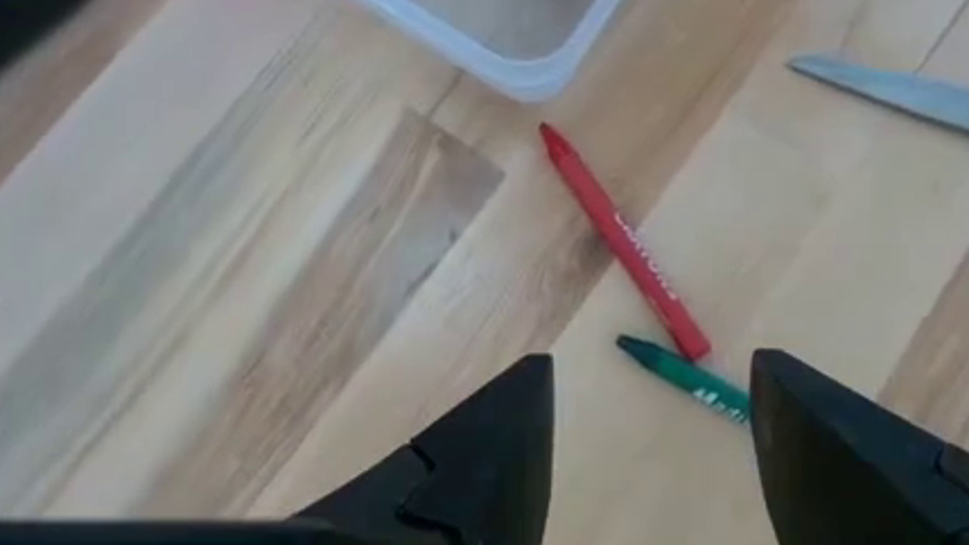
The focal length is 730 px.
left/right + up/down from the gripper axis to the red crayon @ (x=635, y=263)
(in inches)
You'd move 0.1 inches to the right and 0.8 inches down.
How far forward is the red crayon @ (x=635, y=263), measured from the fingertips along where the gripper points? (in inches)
Roughly 4.4 inches ahead of the tips.
